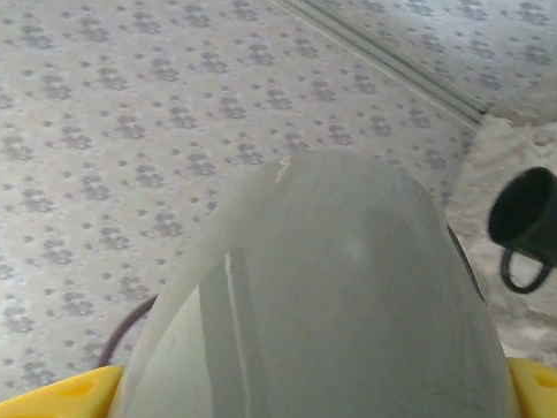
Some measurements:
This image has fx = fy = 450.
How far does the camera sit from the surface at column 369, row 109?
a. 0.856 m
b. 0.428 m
a
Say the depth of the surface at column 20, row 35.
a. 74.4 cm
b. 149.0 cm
a
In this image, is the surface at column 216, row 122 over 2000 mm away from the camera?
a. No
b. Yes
a
